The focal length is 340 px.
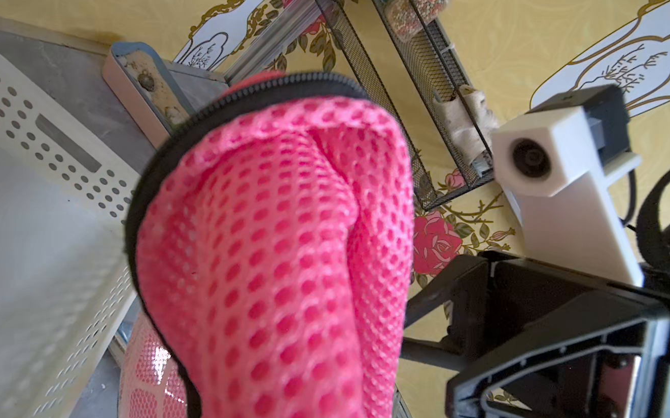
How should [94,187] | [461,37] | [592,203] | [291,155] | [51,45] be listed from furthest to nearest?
[461,37] > [51,45] > [94,187] > [592,203] > [291,155]

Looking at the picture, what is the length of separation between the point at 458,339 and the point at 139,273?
0.616 ft

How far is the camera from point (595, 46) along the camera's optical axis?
2.052 ft

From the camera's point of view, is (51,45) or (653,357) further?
(51,45)

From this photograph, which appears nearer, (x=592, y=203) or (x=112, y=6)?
(x=592, y=203)

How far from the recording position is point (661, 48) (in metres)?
0.60

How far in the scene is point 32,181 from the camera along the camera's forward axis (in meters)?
0.33

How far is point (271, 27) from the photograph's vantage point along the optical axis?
768 millimetres

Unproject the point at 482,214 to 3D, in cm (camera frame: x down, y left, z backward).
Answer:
(1.4, -28.0, -70.7)

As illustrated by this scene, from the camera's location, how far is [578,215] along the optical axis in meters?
0.18

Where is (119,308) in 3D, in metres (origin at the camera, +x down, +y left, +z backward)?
(0.084, 0.195, -0.279)

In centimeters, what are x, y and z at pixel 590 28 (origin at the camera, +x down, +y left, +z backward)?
(-26.8, -40.3, -62.5)

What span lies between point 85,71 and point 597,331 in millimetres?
599

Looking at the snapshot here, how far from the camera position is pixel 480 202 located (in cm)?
70.6

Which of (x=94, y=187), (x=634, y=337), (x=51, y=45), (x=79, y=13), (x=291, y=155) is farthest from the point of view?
(x=79, y=13)

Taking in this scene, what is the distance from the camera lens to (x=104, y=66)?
468 millimetres

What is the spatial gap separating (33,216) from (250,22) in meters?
0.56

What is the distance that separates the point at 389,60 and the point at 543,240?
0.60 m

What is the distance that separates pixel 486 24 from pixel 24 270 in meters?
0.77

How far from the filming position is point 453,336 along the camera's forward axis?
0.21m

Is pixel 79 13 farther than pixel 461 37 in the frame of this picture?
No

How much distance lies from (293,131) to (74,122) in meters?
0.37

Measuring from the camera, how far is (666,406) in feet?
0.48
